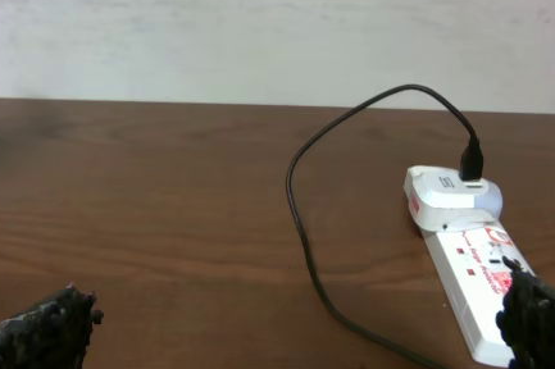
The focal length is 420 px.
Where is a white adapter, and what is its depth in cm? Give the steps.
Pixel: (455, 208)
Opposite edges: (438, 275), (513, 243)
Size in pixels = √((513 - 438)² + (275 - 243)²) = 82 px
Physical size ≈ 6.1 cm
Depth = focal length · physical size / size in pixels = 420 · 6.1 / 82 = 31.2 cm
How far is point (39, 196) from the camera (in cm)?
40.9
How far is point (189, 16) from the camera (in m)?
0.541
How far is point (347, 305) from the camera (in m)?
0.301
